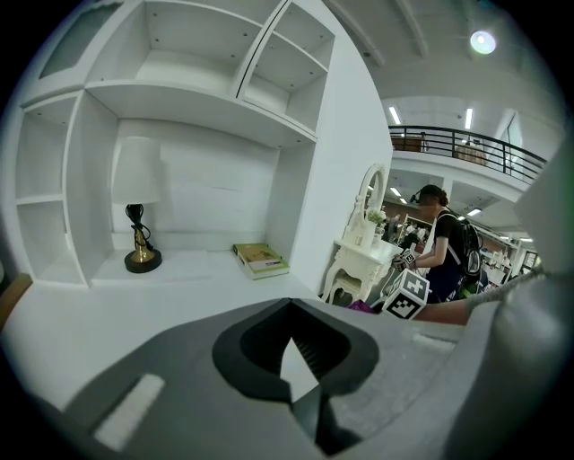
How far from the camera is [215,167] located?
47.6cm

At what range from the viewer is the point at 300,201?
19.19 inches

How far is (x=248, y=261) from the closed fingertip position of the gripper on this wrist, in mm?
425

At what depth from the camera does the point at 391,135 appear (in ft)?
9.29

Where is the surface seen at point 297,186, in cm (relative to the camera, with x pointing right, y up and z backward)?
(3.0, 16.9, -49.6)

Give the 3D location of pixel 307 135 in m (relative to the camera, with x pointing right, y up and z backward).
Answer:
(0.059, 0.316, -0.389)

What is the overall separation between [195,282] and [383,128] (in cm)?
207.0

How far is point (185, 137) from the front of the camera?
1.202ft

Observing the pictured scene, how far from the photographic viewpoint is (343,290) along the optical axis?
1.48m

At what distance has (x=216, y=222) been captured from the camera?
0.55 m

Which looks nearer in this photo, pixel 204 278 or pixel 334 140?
pixel 204 278

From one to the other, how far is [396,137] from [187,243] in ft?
16.07

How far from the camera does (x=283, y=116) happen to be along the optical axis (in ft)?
1.06

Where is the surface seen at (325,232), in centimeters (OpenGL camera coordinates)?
(28.1, -0.7, -104.1)

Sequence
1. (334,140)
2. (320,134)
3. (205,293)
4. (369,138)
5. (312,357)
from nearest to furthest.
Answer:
(312,357)
(205,293)
(320,134)
(334,140)
(369,138)

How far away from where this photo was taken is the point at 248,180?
0.57 metres

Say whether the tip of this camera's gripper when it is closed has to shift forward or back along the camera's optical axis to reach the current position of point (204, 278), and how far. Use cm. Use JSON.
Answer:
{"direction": "forward", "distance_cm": 26.8}

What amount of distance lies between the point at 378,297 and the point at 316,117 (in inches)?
85.37

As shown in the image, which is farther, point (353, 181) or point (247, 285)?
point (353, 181)

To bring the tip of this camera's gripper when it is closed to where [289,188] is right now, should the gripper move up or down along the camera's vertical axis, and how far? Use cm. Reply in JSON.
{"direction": "up", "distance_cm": 22.8}

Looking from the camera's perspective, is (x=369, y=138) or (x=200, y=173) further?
(x=369, y=138)

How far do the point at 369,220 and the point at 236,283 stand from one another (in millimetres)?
1089

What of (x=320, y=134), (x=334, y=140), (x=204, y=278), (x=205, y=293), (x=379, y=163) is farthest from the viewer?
(x=379, y=163)

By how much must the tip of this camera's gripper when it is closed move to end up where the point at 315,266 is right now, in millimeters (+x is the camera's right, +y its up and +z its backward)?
(213, -245, -1012)

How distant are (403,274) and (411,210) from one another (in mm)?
5679

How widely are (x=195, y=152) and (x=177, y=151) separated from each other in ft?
0.22

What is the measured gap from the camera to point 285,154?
55.1 centimetres
